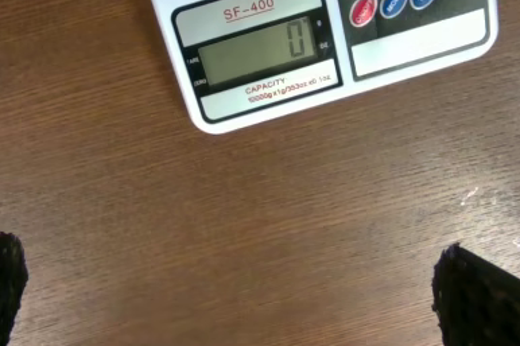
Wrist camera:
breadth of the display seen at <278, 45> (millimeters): 17
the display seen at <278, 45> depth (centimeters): 19.9
